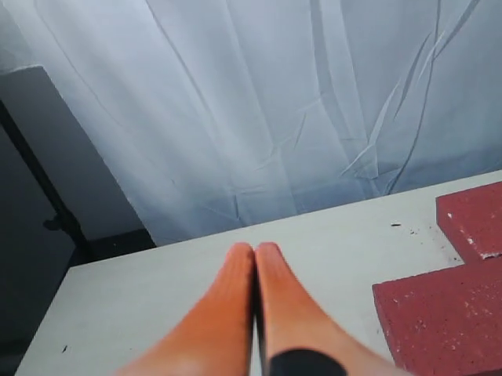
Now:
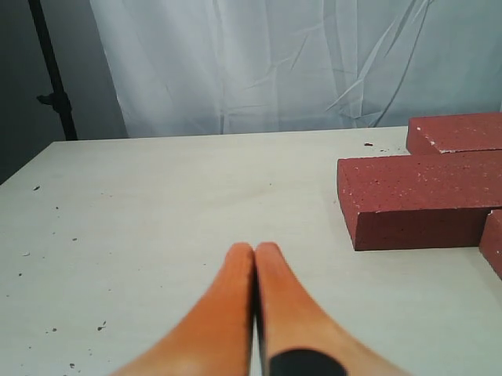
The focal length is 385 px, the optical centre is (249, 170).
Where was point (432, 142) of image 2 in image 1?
[470, 241]
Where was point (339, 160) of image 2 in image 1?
[374, 287]
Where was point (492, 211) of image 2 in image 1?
out of view
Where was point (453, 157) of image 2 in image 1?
[499, 264]
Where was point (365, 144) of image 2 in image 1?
[391, 225]
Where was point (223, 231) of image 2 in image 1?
out of view
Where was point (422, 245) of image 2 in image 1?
out of view
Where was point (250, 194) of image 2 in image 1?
hidden
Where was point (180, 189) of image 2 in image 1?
hidden
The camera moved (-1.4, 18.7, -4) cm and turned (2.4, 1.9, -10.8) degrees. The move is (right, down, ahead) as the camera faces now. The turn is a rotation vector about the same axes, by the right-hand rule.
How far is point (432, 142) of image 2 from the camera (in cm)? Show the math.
Same point in image 1: (470, 241)
Lens distortion: small
Corrected for the turn = (470, 241) rotated by (-2.4, -1.9, 10.8) degrees = (437, 295)
Shift in y = 295 - 142 = 153 px
Pixels from centre = 295 - 170 = 125 px
Depth = (focal length · move down - pixels from centre · move ahead) / shift = (385 · 18.7 - 125 · (-4)) / 153 = (7199.5 - (-500)) / 153 = 7699.5 / 153 = 50.3 cm
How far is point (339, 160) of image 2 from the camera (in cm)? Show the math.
Same point in image 1: (374, 287)
Lens distortion: small
Corrected for the turn = (374, 287) rotated by (-2.4, -1.9, 10.8) degrees = (336, 324)
Shift in y = 324 - 160 = 164 px
Pixels from centre = 324 - 170 = 154 px
Depth = (focal length · move down - pixels from centre · move ahead) / shift = (385 · 18.7 - 154 · (-4)) / 164 = (7199.5 - (-616)) / 164 = 7815.5 / 164 = 47.7 cm
